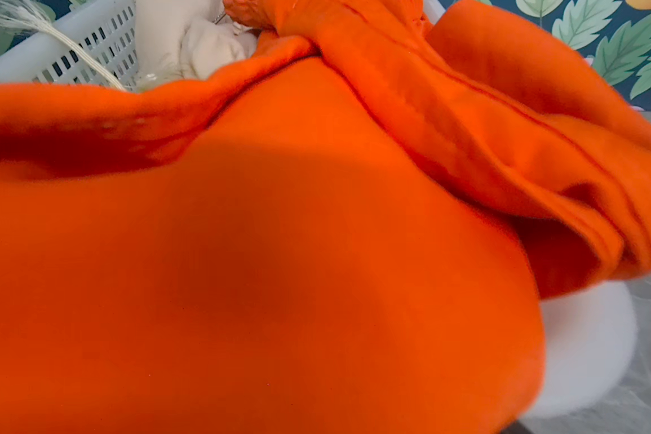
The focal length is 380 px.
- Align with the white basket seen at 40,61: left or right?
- left
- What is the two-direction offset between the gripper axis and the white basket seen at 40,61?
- 14.3 cm left, 5.2 cm up
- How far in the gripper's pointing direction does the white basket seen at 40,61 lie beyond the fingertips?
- approx. 18.6 cm
